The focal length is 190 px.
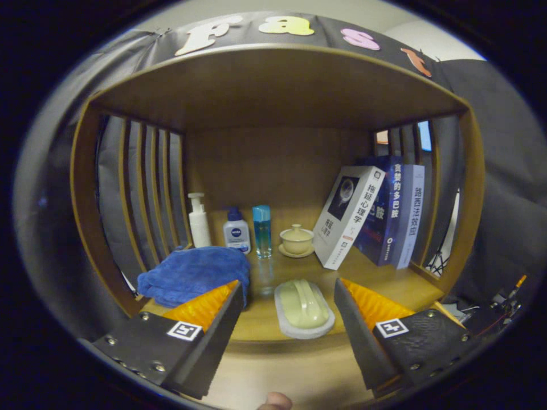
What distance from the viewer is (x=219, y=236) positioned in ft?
1.654

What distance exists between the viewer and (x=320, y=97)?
260 millimetres

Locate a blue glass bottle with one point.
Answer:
(262, 230)

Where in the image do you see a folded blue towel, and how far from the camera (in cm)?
[195, 274], 25.2 cm

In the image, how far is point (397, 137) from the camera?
353 mm

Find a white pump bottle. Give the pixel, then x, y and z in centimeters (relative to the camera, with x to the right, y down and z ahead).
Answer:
(200, 221), at (-17.5, 4.2, 41.9)

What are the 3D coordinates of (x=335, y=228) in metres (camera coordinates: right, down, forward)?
(0.130, 0.057, 0.375)

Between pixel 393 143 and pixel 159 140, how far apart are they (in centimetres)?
53.9

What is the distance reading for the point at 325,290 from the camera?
0.282 metres

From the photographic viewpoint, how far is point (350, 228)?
0.332 meters

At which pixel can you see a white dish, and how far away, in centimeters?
[302,308], 19.4 centimeters

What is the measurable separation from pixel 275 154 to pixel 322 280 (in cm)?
36.6

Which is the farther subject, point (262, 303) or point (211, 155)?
point (211, 155)

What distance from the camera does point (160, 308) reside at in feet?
0.713

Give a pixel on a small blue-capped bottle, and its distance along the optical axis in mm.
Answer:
(237,230), 428 mm

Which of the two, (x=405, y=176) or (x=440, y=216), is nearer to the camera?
(x=405, y=176)

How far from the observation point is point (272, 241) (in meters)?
0.503

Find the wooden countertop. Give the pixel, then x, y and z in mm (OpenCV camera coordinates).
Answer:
[405,288], at (236, 172, 242)

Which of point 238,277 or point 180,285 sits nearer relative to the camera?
point 180,285

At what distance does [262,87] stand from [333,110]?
0.540ft

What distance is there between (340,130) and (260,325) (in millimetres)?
546

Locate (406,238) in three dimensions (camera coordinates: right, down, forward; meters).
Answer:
(0.263, 0.074, 0.297)

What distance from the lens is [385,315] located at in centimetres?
7.2
